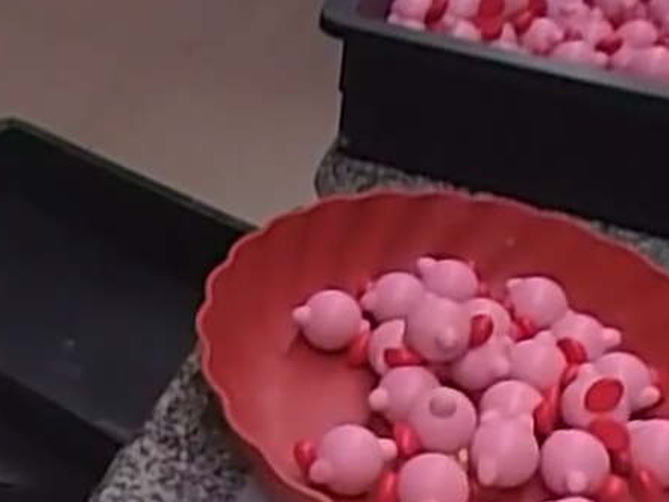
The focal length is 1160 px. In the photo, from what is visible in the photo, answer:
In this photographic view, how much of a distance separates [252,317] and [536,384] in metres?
0.14

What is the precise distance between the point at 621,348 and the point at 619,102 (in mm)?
157

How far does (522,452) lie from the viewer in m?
0.52

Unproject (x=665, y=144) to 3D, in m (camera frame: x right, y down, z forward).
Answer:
(0.178, -0.057, 0.671)

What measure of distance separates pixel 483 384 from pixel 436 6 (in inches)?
13.82

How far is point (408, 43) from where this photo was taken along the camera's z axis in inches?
27.22

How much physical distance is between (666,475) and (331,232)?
19.8 cm

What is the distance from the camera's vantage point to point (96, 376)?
1.55m

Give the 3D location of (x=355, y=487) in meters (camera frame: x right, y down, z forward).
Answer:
(0.009, 0.103, 0.506)

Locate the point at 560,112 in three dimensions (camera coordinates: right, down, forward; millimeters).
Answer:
(127, -78, 692)

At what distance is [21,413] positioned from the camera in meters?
1.32

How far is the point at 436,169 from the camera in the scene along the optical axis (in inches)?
29.16

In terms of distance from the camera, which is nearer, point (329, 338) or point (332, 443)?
point (332, 443)

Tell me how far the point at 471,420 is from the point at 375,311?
107 millimetres

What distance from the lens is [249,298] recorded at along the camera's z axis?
574 mm

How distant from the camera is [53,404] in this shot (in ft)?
4.28

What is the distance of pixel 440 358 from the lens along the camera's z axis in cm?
54.7

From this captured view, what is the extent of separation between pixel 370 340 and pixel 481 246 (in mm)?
86

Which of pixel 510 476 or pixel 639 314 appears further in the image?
pixel 639 314

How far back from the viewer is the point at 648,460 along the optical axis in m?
0.54
